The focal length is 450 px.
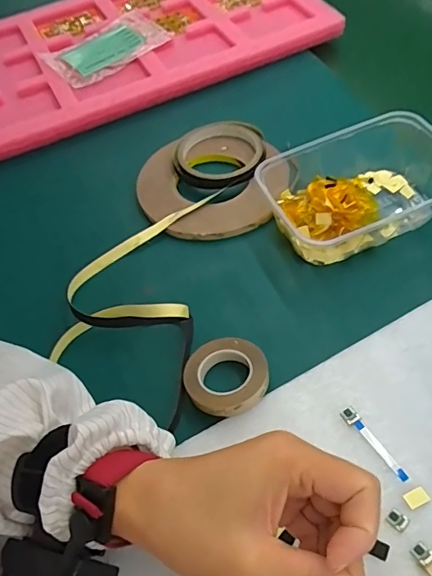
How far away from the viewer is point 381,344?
341 mm

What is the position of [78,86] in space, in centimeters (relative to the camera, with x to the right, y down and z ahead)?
(-16.5, -23.7, 59.1)

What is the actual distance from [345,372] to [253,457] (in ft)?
0.481

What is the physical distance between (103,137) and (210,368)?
0.337m

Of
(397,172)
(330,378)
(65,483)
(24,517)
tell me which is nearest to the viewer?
(65,483)

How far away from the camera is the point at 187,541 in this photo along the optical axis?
194 mm

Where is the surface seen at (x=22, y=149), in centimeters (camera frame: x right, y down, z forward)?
(-21.9, -15.3, 55.0)

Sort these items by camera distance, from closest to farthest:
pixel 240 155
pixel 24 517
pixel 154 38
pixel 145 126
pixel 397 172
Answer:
pixel 24 517, pixel 397 172, pixel 240 155, pixel 145 126, pixel 154 38

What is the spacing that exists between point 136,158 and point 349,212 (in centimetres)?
27.1

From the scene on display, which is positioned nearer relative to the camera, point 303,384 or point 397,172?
point 303,384

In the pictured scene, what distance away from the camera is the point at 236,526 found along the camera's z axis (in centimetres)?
19.1

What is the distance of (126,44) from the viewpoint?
24.84 inches

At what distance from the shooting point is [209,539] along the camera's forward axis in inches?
7.50

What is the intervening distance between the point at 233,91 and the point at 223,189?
19.4 centimetres

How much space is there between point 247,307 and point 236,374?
0.069 meters

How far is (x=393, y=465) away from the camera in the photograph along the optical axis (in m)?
0.285

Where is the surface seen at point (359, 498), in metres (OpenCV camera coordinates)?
(0.066, 0.097, 0.194)

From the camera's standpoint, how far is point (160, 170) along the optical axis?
0.490 m

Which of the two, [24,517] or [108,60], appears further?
[108,60]

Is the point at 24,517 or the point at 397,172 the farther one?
the point at 397,172

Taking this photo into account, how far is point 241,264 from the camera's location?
1.395ft

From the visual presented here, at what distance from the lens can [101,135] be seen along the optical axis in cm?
56.4

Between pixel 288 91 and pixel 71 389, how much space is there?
49.0cm
